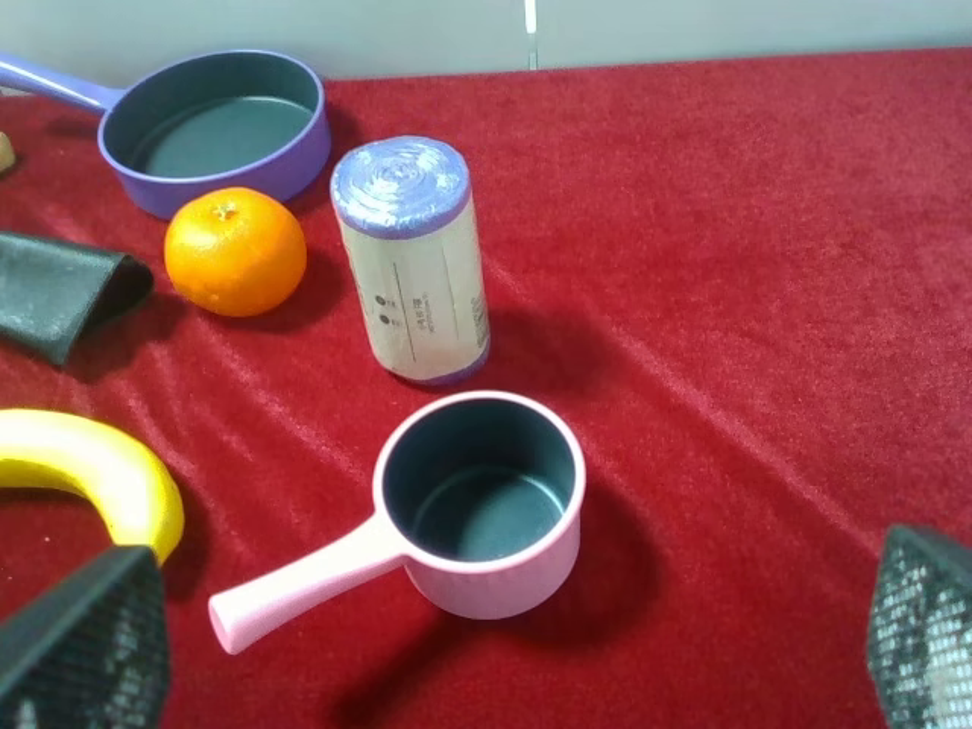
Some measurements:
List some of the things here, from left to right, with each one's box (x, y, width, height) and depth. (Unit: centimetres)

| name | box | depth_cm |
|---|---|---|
| yellow banana | [0, 409, 184, 156] | 40.7 |
| purple frying pan | [0, 50, 331, 170] | 63.7 |
| black leather case | [0, 231, 153, 137] | 49.5 |
| orange fruit | [164, 187, 143, 130] | 48.2 |
| pink saucepan | [210, 390, 376, 263] | 42.6 |
| plastic bag roll | [331, 137, 160, 247] | 39.2 |

